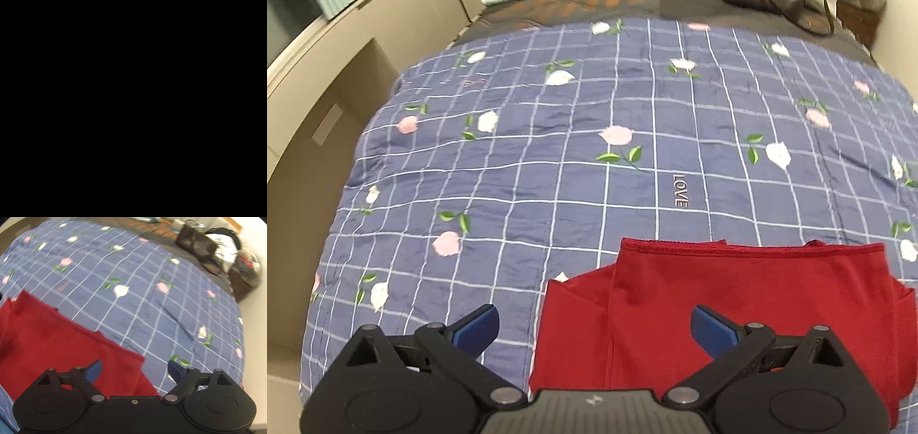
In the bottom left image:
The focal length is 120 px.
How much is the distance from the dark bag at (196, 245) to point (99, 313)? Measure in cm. 82.8
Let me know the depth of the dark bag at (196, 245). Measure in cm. 63.4
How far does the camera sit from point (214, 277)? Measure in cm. 64.5
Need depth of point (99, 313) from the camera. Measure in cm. 32.1
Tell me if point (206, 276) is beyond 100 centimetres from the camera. No.
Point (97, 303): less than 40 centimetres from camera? Yes.
